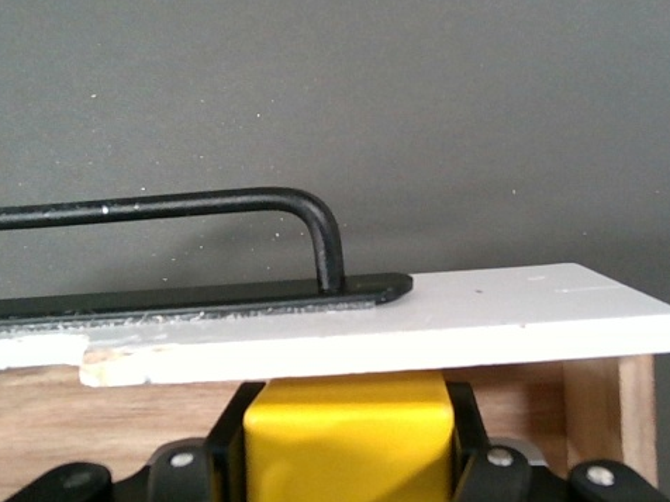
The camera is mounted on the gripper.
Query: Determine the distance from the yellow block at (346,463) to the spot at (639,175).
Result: About 9.9 inches.
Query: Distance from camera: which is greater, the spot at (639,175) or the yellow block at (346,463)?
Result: The spot at (639,175) is further away.
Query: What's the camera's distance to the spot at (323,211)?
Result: Approximately 6.3 inches.
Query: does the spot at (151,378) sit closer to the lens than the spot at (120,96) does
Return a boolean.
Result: true
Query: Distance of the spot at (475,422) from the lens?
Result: Approximately 5.3 inches.
